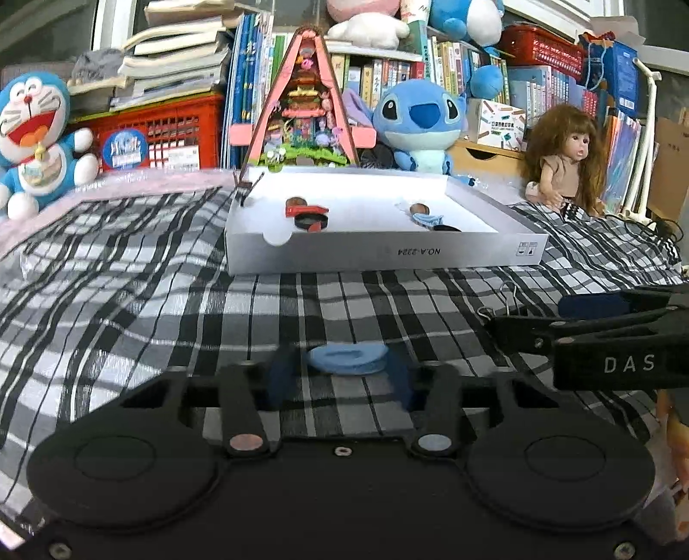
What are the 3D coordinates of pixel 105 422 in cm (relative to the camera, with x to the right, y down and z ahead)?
(-5.6, 3.6, 5.4)

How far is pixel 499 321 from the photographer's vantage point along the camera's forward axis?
0.18 meters

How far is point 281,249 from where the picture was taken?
0.743 ft

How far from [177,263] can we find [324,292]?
0.12 m

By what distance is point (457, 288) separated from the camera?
9.40 inches

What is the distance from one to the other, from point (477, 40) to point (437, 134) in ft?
1.11

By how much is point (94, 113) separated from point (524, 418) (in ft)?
2.26

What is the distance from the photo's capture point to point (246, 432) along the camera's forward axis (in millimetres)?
62

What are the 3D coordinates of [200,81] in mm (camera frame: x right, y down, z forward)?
(-231, -308, 419)

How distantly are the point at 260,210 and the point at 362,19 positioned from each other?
497mm

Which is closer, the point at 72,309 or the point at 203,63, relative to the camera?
the point at 72,309

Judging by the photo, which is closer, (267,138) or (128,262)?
(128,262)

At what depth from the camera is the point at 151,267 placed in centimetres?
23.0

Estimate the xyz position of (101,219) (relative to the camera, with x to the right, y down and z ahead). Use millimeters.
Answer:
(-293, -64, 307)

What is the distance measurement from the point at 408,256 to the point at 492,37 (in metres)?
0.65

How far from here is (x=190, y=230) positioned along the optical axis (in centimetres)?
27.0

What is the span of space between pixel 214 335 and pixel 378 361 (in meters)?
0.09

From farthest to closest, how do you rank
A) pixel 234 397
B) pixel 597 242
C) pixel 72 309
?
pixel 597 242
pixel 72 309
pixel 234 397

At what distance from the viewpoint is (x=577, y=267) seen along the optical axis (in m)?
0.29

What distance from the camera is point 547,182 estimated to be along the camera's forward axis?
50.8 centimetres

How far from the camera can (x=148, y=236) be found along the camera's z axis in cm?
26.4

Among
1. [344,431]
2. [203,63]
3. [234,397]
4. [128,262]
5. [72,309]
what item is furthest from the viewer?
[203,63]
